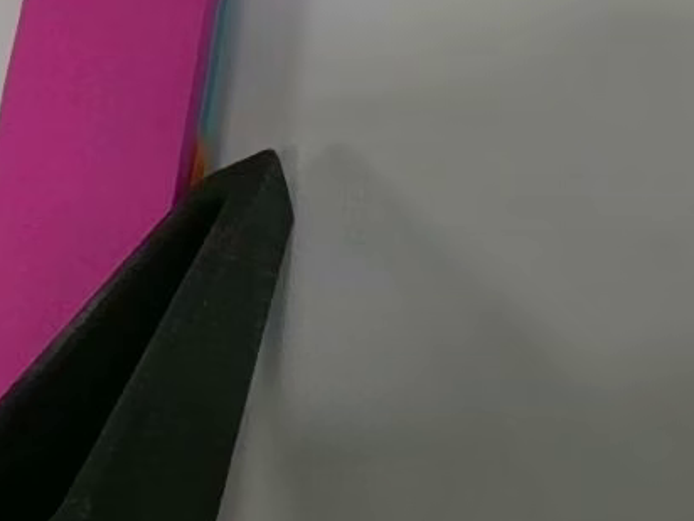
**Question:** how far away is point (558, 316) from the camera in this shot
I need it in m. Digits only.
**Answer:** 0.127

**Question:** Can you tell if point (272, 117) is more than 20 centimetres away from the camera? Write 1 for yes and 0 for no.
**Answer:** 0

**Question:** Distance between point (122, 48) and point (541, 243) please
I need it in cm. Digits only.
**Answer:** 5.2

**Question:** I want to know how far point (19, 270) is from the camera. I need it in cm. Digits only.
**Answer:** 12.8

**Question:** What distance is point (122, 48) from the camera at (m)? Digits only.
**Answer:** 0.133

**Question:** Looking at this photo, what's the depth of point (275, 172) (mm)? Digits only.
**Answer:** 126

